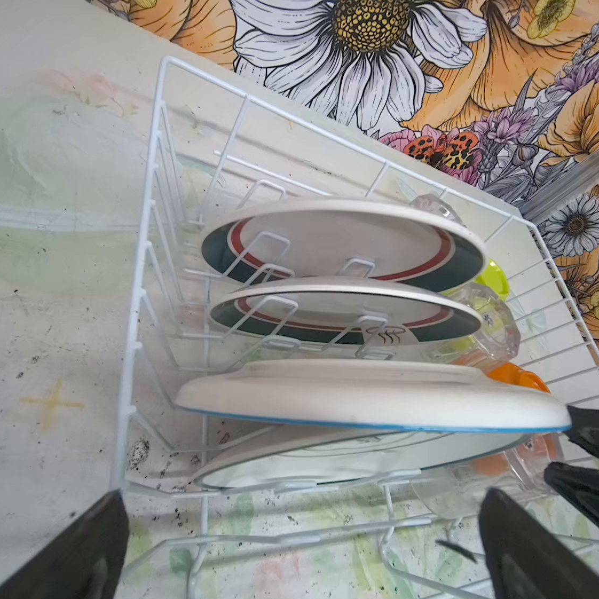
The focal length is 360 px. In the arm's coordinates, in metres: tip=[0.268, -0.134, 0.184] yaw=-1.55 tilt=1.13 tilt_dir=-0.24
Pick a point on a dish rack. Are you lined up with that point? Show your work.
Dish rack: at (213, 176)
Where the gripper would land if lowered straight down: (166, 548)
Error right in the picture ≈ -0.015 m (as if seen from straight overhead; perspective puts the point's pixel right of the landing spot)
Error up in the picture ≈ 0.312 m
Picture right, in the arm's axes = (cos(yaw), sin(yaw)) = (cos(-1.55), sin(-1.55)) = (0.021, -1.000)
Picture up, in the arm's axes = (-sin(yaw), cos(yaw)) = (1.000, 0.021)
Move = error right × picture right + error up × picture up = -0.015 × (0.021, -1.000) + 0.312 × (1.000, 0.021) = (0.312, 0.022) m
Target = tip + move = (0.268, -0.134) + (0.312, 0.022) = (0.580, -0.112) m
Distance to move = √(0.312² + 0.022²) = 0.313 m
Lined up (within 0.02 m)? 0.313 ≥ 0.02, so no
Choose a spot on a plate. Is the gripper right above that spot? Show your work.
Plate: at (438, 250)
Where the gripper would land if lowered straight down: (166, 548)
Error right in the picture ≈ 0.100 m
Error up in the picture ≈ 0.139 m
Picture right, in the arm's axes = (cos(yaw), sin(yaw)) = (cos(-1.55), sin(-1.55)) = (0.021, -1.000)
Picture up, in the arm's axes = (-sin(yaw), cos(yaw)) = (1.000, 0.021)
Move = error right × picture right + error up × picture up = 0.100 × (0.021, -1.000) + 0.139 × (1.000, 0.021) = (0.141, -0.097) m
Target = tip + move = (0.268, -0.134) + (0.141, -0.097) = (0.409, -0.231) m
Distance to move = √(0.141² + (-0.097)²) = 0.171 m
Lined up (within 0.02 m)? 0.171 ≥ 0.02, so no
